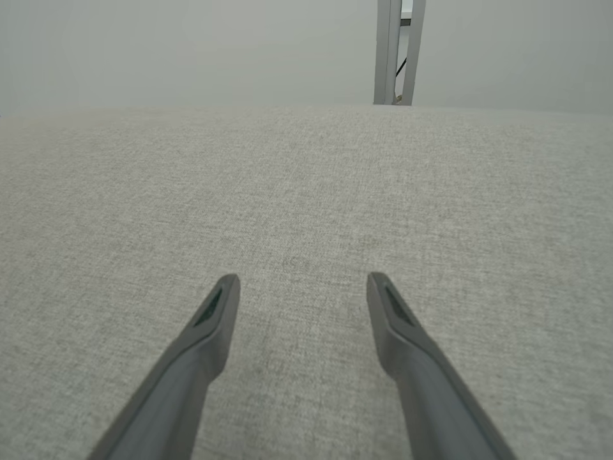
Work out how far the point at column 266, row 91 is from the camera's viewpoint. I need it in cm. 56.1 cm.
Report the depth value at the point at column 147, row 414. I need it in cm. 5.9 cm.
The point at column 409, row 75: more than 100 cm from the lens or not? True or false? False.
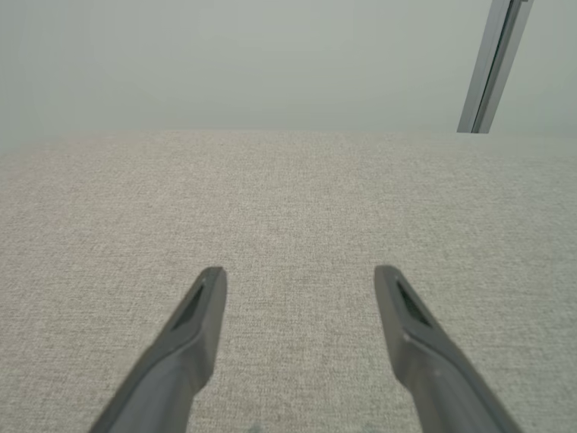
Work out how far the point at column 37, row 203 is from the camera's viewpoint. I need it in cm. 29.4 cm.
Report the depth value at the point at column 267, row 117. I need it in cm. 64.9 cm.
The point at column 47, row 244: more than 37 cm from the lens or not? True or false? False.
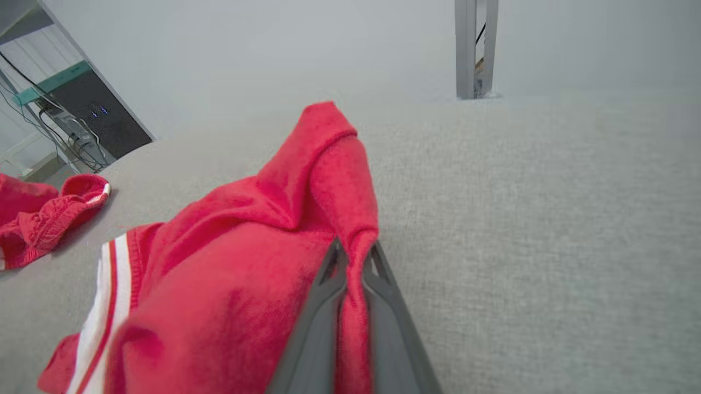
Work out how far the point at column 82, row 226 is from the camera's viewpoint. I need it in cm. 31.0 cm.
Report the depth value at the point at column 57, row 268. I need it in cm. 26.4 cm.
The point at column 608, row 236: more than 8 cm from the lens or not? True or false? True.
